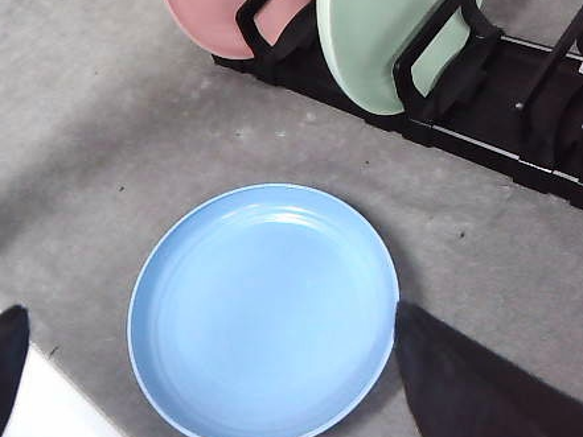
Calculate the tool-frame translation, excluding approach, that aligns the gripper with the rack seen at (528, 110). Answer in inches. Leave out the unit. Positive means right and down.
(8.1, 1.0)
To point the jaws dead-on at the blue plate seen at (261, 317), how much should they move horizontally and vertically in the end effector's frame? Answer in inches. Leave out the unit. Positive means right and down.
(1.4, 7.1)
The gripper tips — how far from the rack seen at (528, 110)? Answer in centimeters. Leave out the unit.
34.4
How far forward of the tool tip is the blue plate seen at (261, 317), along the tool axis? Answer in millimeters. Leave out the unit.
266
